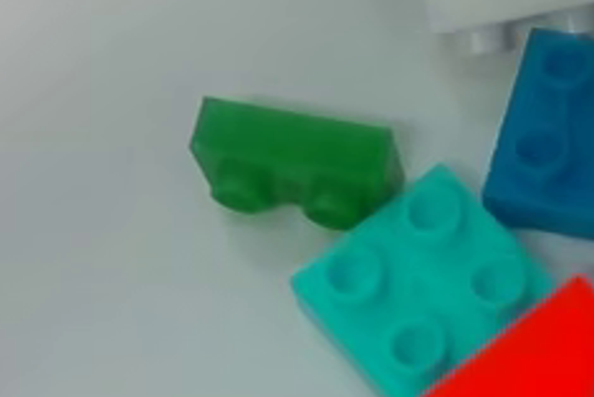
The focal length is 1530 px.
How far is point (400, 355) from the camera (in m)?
0.230
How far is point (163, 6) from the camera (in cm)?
27.0
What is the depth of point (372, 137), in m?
0.243
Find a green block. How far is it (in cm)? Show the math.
Location: (266, 158)
Opposite edges: (192, 149), (399, 185)
Size in pixels = √((399 − 192)² + (185 − 149)²) = 210 px
True size ≈ 3.3 cm
Depth = focal length × true size ÷ size in pixels = 1530 × 3.3 ÷ 210 = 24.0 cm
